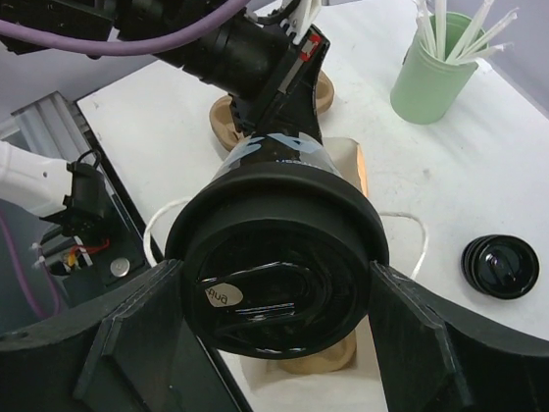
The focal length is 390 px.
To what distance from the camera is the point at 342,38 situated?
77.3 centimetres

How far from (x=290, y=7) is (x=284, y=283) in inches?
8.77

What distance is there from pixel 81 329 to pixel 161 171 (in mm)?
612

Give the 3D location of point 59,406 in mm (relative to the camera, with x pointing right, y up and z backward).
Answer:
(-40, -37, -72)

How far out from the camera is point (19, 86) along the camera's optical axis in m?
0.685

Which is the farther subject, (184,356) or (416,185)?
(416,185)

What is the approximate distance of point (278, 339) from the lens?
0.159 meters

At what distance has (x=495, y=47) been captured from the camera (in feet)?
1.683

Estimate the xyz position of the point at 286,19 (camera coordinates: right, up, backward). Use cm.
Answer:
(0.9, 14.3, -29.0)

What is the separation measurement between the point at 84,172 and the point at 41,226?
0.650 feet

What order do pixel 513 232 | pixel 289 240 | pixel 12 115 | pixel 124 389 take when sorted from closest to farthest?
pixel 124 389 < pixel 289 240 < pixel 513 232 < pixel 12 115

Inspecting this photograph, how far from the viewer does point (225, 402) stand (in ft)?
1.765

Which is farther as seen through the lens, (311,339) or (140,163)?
(140,163)

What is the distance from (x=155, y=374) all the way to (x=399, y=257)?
0.543 metres

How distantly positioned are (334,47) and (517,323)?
58.0cm

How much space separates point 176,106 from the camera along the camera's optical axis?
0.712 meters

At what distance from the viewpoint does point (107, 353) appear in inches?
3.30

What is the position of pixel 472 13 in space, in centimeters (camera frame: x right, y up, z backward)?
(39.7, 38.7, -75.6)

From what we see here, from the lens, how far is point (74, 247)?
0.607 m

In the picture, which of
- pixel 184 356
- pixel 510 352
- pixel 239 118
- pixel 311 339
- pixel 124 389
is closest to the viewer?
pixel 510 352

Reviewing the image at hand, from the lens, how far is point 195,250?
0.135 metres

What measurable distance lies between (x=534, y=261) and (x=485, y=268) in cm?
6.3

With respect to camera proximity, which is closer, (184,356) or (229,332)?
(229,332)
